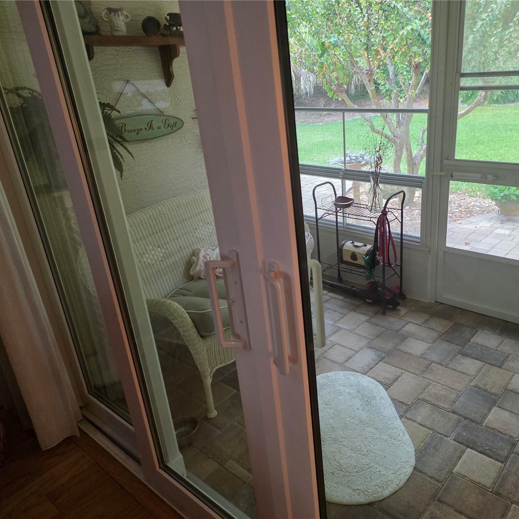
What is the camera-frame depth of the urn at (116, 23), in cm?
239.8
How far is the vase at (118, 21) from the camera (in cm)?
239.8
